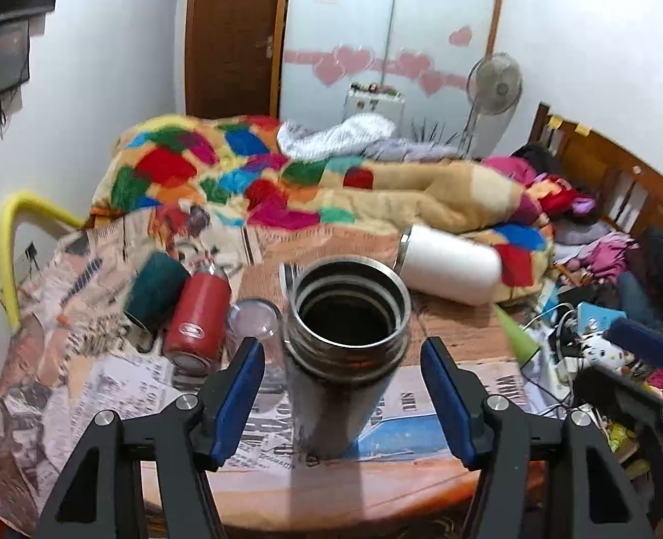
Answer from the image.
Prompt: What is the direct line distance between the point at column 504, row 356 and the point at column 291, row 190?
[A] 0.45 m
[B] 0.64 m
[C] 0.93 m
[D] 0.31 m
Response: [B]

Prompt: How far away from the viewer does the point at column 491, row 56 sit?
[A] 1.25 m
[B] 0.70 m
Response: [A]

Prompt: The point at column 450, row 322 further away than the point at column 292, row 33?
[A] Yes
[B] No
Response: [B]

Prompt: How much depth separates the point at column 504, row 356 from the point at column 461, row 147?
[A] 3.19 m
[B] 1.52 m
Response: [B]

